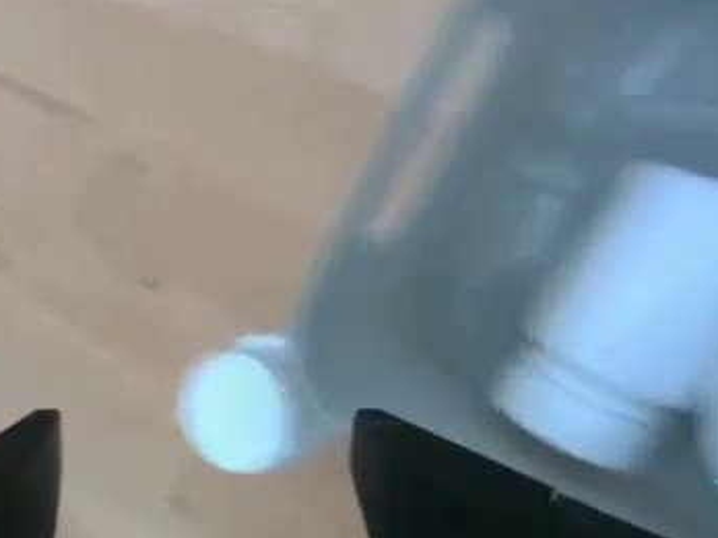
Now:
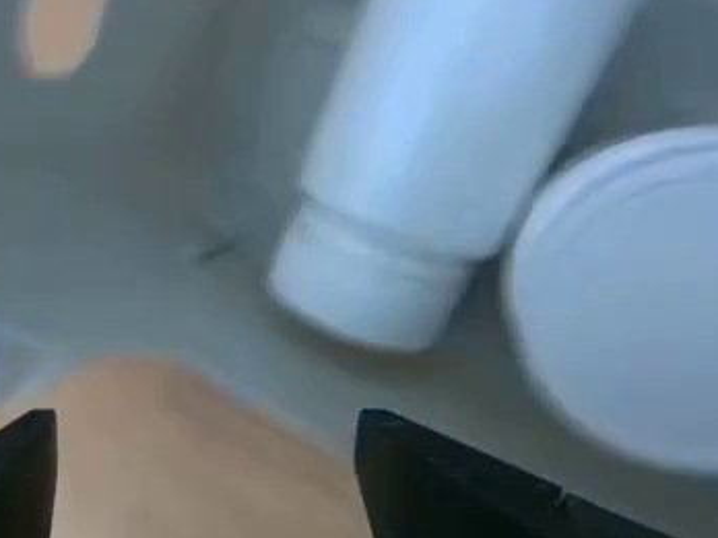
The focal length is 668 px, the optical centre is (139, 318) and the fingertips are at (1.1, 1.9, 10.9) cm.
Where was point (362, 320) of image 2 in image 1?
[576, 441]
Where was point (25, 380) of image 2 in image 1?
[300, 444]
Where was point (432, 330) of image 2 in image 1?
[633, 458]
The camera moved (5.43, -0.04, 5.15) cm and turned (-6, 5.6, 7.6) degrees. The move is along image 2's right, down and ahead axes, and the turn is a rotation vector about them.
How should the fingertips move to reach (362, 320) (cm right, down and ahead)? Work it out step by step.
Match in image 1: (576, 441)
Lens distortion: small
With the camera's turn undone = (576, 441) rotated by (6, -5.6, -7.6) degrees = (492, 314)
Shift in x = 492 - 362 = 130 px
Pixels from centre = 492 - 139 = 353 px
Depth = (focal length · move right - pixels from centre · move ahead) / shift = (668 · 5.43 - 353 · 5.15) / 130 = (3627.24 - 1817.95) / 130 = 1809.29 / 130 = 13.9 cm
Right of the camera = (x - centre x) · depth / focal length = (362 - 139) · 13.9 / 668 = 4.6 cm
Down from the camera = (y - centre y) · depth / focal length = (320 - 318) · 13.9 / 668 = 0.0 cm
Offset = (right, down, depth) - fingertips = (4.6, 0.0, 13.9) - (1.1, 1.9, 10.9) = (3.5, -1.9, 3.0) cm
Between the fingers? no
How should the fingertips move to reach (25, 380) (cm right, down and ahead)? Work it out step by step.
Match in image 1: (300, 444)
Lens distortion: small
With the camera's turn undone = (300, 444) rotated by (6, -5.6, -7.6) degrees = (241, 354)
Shift in x = 241 - 25 = 216 px
Pixels from centre = 241 - 139 = 102 px
Depth = (focal length · move right - pixels from centre · move ahead) / shift = (668 · 5.43 - 102 · 5.15) / 216 = (3627.24 - 525.3) / 216 = 3101.94 / 216 = 14.4 cm
Right of the camera = (x - centre x) · depth / focal length = (25 - 139) · 14.4 / 668 = -2.5 cm
Down from the camera = (y - centre y) · depth / focal length = (380 - 318) · 14.4 / 668 = 1.3 cm
Offset = (right, down, depth) - fingertips = (-2.5, 1.3, 14.4) - (1.1, 1.9, 10.9) = (-3.6, -0.6, 3.5) cm
Between the fingers? no
